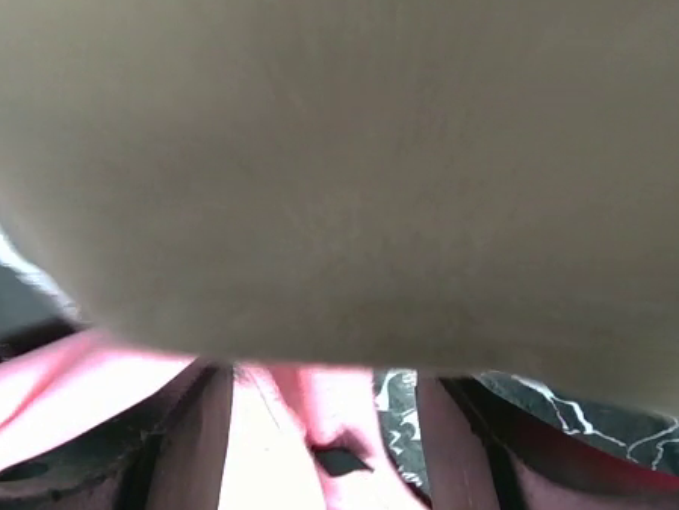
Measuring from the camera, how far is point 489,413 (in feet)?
0.32

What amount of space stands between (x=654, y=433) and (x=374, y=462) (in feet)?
0.33

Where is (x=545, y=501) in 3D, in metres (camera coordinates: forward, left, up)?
(0.061, -0.022, -0.026)

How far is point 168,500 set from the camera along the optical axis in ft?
0.29

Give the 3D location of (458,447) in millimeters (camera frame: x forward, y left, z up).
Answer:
(100, -20, -33)

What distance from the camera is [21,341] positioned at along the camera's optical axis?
0.19m

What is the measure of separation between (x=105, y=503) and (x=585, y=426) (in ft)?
0.55

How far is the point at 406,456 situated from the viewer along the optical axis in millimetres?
209

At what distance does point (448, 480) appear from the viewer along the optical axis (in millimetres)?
110

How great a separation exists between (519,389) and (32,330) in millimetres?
155

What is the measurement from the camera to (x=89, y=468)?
7.5cm

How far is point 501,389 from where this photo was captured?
0.602 feet

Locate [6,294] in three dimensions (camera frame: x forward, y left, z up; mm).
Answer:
(178, 102, -12)

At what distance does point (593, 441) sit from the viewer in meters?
0.20

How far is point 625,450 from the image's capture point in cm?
19.6

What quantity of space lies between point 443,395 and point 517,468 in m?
0.04
